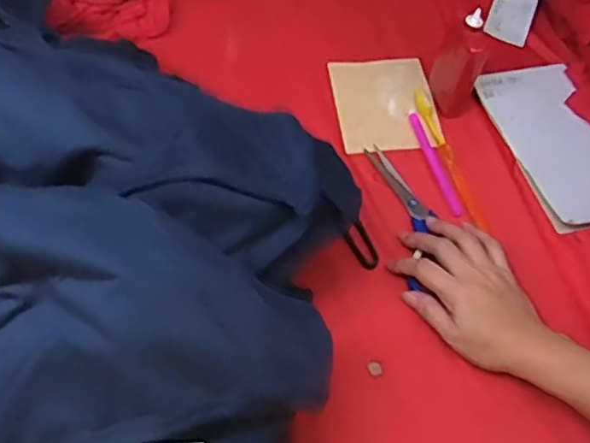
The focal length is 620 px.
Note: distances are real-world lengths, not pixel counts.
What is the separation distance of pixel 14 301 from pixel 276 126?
0.211 metres

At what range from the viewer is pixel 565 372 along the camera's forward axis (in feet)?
1.587

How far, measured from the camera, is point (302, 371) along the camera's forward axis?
1.281ft

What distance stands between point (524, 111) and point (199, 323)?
18.51 inches

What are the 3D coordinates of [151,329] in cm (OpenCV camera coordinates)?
(-7.7, 5.8, 33.5)

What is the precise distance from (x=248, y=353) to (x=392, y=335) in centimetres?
21.1

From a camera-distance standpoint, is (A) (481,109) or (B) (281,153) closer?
(B) (281,153)

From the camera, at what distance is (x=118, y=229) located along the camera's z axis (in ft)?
1.148

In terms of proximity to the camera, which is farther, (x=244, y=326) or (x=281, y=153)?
(x=281, y=153)

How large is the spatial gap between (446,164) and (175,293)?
0.379 metres

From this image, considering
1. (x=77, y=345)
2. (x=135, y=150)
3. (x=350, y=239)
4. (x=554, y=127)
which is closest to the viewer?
(x=77, y=345)

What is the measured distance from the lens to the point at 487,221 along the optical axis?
60.6 cm

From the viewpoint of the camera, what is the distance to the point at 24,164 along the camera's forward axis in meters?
0.364

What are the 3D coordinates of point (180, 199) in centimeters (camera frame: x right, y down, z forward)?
(-7.1, -1.4, 38.8)

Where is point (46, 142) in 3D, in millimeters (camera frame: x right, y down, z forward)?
(-147, -47, 371)

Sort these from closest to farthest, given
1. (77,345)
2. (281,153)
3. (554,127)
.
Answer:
1. (77,345)
2. (281,153)
3. (554,127)

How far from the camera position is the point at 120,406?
345mm

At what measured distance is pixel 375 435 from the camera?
498 millimetres

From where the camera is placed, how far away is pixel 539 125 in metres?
0.661

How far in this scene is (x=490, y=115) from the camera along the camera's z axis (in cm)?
66.6

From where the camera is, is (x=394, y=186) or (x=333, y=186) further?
(x=394, y=186)

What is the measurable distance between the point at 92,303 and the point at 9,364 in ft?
0.210

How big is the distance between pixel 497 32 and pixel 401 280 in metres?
0.366
